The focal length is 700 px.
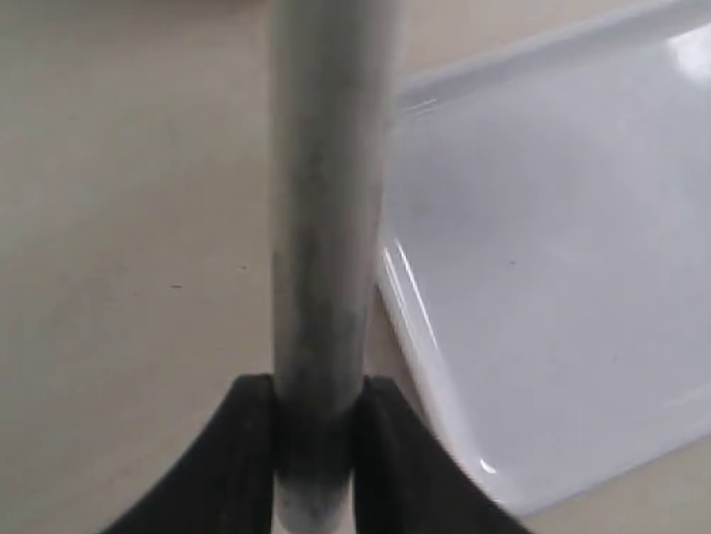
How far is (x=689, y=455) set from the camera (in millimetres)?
334

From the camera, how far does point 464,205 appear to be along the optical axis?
1.056ft

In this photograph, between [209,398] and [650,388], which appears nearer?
[209,398]

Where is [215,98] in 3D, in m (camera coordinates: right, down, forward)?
(-0.062, -0.074, 0.304)

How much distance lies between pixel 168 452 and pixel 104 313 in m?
0.06

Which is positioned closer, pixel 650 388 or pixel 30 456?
pixel 30 456

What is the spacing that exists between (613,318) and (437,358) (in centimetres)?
8.6

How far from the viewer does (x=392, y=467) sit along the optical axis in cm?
8.8

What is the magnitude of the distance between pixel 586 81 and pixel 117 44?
0.22 meters

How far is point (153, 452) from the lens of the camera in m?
0.29

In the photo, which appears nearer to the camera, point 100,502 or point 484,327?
point 100,502

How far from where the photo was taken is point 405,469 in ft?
0.29

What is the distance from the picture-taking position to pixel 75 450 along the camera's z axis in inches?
11.08

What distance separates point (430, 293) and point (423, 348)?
2.5cm

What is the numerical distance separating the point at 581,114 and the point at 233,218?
0.17 meters

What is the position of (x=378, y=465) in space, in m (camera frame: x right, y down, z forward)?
(0.003, 0.026, 0.092)

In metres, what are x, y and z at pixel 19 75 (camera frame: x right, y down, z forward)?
(-0.142, -0.081, 0.288)

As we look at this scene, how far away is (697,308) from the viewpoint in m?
0.34

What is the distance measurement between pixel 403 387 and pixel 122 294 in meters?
0.13

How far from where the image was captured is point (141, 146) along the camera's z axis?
0.30 metres

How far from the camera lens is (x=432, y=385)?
309 millimetres
